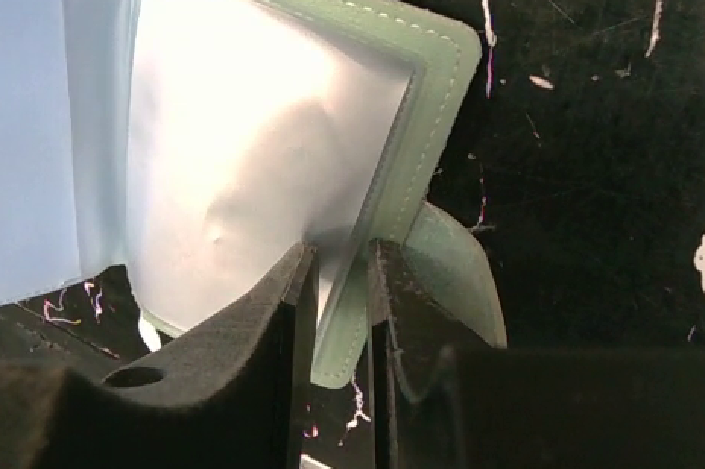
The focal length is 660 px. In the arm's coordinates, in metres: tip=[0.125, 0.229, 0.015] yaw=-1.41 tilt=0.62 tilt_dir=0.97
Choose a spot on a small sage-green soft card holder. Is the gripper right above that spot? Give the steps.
Small sage-green soft card holder: pixel (70, 91)
Spot straight below the gripper: (338, 256)
Gap right in the picture ~ -0.056 m
Gap up in the picture ~ 0.036 m
Picture right, in the arm's axes = (cos(yaw), sin(yaw)) = (cos(-1.41), sin(-1.41)) = (0.160, -0.987)
Picture up, in the arm's axes = (-sin(yaw), cos(yaw)) = (0.987, 0.160)
Move = gap right * picture right + gap up * picture up = -0.056 * (0.160, -0.987) + 0.036 * (0.987, 0.160) = (0.027, 0.061) m
Target = tip + move = (0.125, 0.229) + (0.027, 0.061) = (0.152, 0.290) m
Distance to move = sqrt(0.027**2 + 0.061**2) = 0.067 m
Lined up (within 0.02 m)? 0.067 >= 0.02, so no
